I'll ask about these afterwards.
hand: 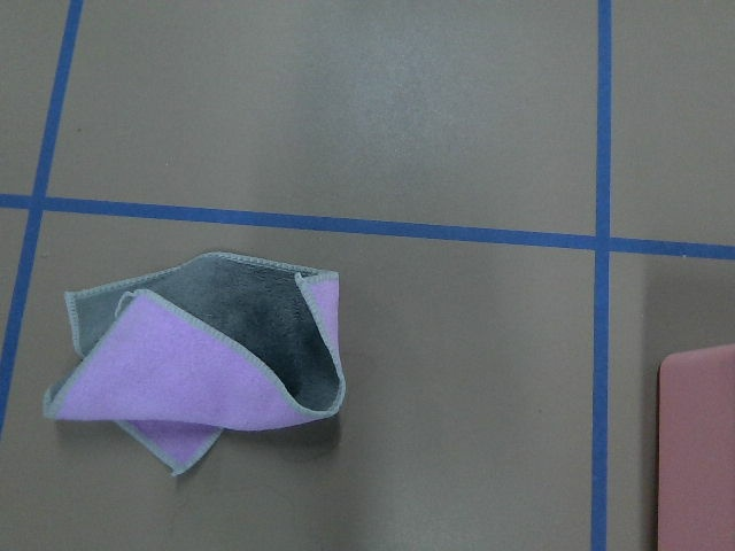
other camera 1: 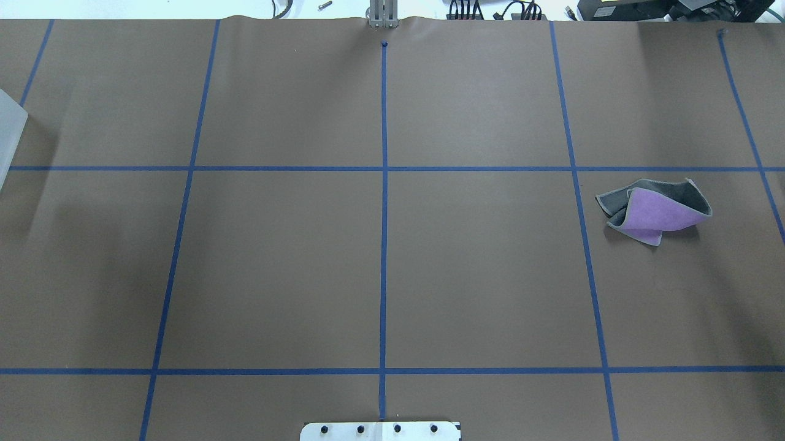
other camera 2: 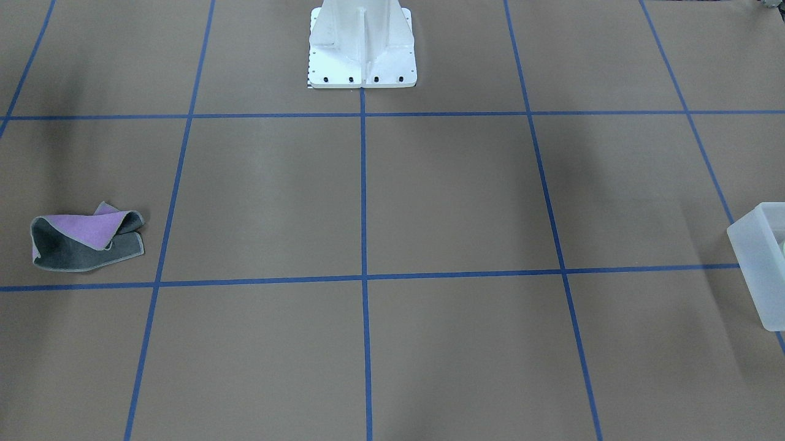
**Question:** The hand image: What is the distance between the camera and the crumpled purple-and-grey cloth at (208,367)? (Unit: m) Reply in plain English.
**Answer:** Roughly 0.320m from the viewpoint.

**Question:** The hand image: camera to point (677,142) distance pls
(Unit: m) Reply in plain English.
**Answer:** Depth: 0.384m.

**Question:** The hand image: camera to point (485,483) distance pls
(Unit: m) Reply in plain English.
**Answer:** Estimated at 0.348m.

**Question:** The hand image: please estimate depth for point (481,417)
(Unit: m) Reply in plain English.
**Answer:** It's roughly 0.355m from the lens.

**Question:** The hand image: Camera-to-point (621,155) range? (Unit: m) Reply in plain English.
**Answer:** Roughly 0.383m.

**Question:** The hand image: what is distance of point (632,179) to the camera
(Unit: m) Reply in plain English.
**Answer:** It's about 0.380m away.

